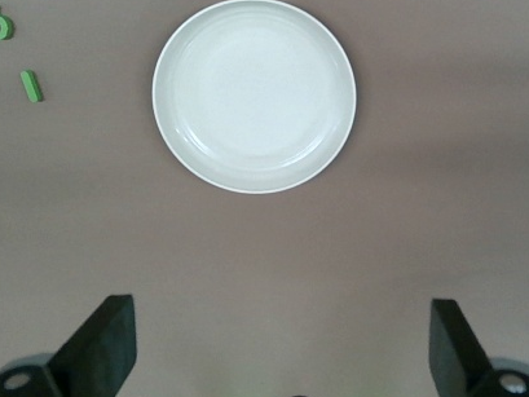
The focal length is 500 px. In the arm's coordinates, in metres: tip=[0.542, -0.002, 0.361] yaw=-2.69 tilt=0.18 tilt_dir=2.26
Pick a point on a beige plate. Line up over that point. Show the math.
Beige plate: at (255, 95)
Going straight down, the gripper lands at: (290, 86)
Error right in the picture: about -0.036 m
Error up in the picture: about -0.008 m
Picture right, in the arm's axes = (cos(yaw), sin(yaw)) = (cos(-2.69), sin(-2.69)) = (-0.900, -0.436)
Picture up, in the arm's axes = (-sin(yaw), cos(yaw)) = (0.436, -0.900)
Move = error right * picture right + error up * picture up = -0.036 * (-0.900, -0.436) + (-0.008) * (0.436, -0.900) = (0.029, 0.023) m
Goal = tip + move = (0.542, -0.002) + (0.029, 0.023) = (0.571, 0.021) m
Distance to move = sqrt(0.029^2 + 0.023^2) = 0.037 m
Lined up to begin with (within 0.02 m)? 0.037 >= 0.02, so no
